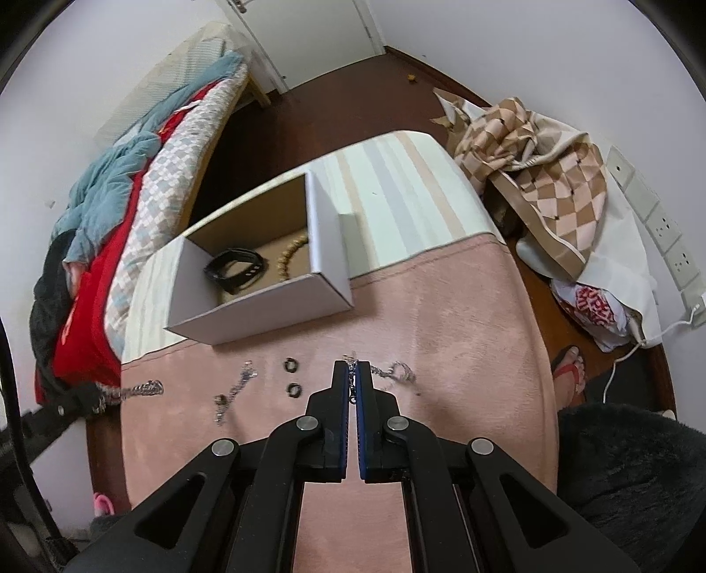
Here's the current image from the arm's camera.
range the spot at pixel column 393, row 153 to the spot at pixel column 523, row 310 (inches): 9
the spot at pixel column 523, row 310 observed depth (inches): 8
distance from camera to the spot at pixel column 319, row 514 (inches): 7
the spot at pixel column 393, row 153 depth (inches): 12
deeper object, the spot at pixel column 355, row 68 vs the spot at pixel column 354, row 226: spot at pixel column 355, row 68
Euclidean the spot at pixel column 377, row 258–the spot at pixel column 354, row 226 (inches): 2
